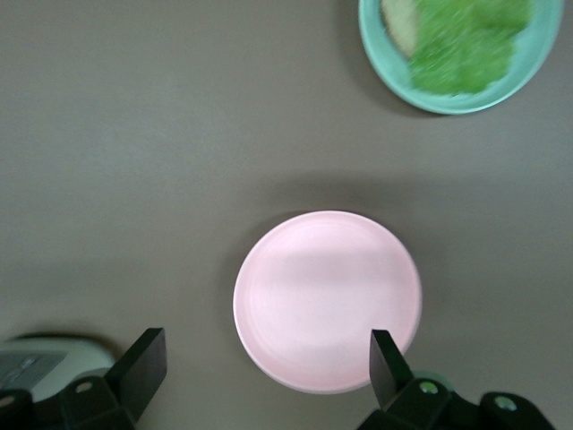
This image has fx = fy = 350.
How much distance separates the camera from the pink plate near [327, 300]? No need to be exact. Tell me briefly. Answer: The distance from the camera to the pink plate near [327, 300] is 39 cm.
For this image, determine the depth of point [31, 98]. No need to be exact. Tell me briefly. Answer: The estimated depth of point [31, 98] from the camera is 35 cm.
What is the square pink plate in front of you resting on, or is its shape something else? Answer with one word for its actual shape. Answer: Round
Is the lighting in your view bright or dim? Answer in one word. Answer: Dim
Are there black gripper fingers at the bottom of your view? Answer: Yes, two black gripper fingers are visible along the bottom edge.
